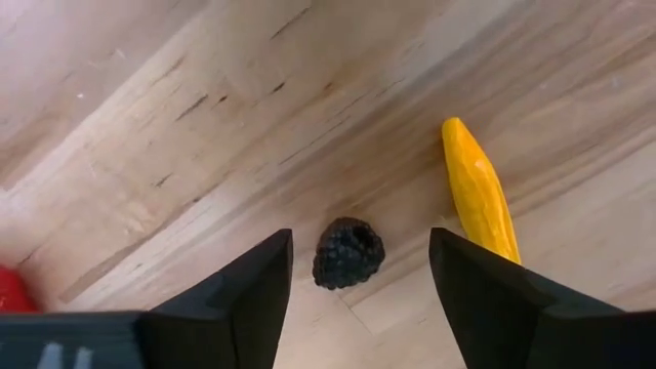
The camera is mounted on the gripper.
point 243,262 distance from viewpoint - 8 centimeters.
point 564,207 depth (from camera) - 12 centimeters.
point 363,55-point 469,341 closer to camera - Point 469,341.
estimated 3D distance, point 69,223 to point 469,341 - 15 centimeters.
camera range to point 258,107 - 11 centimeters.
